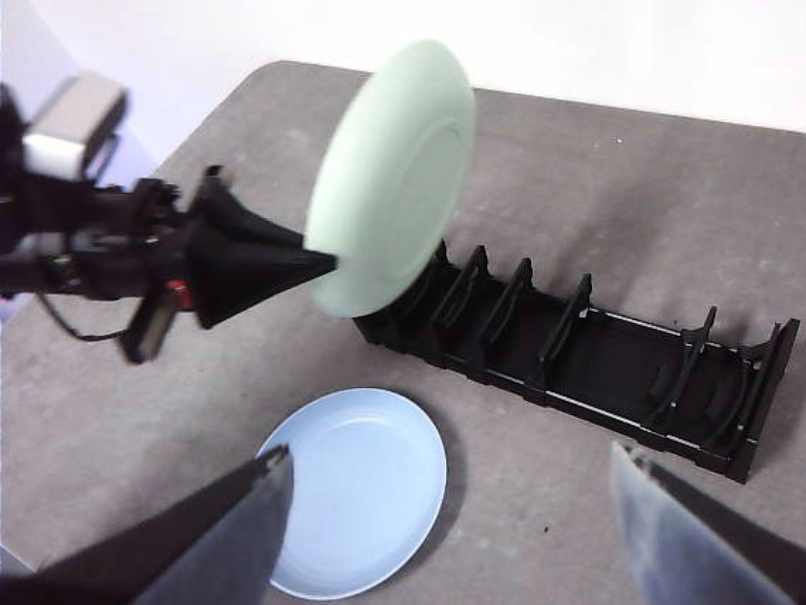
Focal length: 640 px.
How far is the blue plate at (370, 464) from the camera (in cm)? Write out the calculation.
Actual size ≈ 19.4 cm
Opposite edges: (346, 389), (365, 590)
Size in pixels = √((365 − 346)² + (590 − 389)²) = 202 px
Distance from the camera = focal length × actual size / size in pixels = 640 × 19.4 / 202 = 61.5 cm
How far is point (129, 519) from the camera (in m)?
0.64
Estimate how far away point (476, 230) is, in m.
0.76
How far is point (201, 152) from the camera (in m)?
0.97
